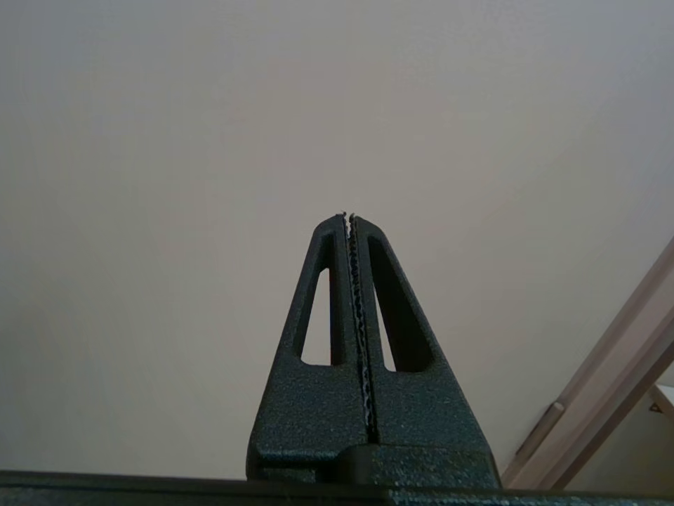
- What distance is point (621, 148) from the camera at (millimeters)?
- That's 467 millimeters.
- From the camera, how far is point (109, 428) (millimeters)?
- It's 625 millimeters away.
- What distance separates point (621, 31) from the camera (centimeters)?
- Point (621, 31) sits about 40.7 centimeters away.
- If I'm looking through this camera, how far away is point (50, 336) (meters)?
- Around 0.530 meters.
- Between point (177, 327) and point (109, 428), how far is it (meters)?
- Looks like 0.226 meters.
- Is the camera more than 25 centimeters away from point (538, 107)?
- yes
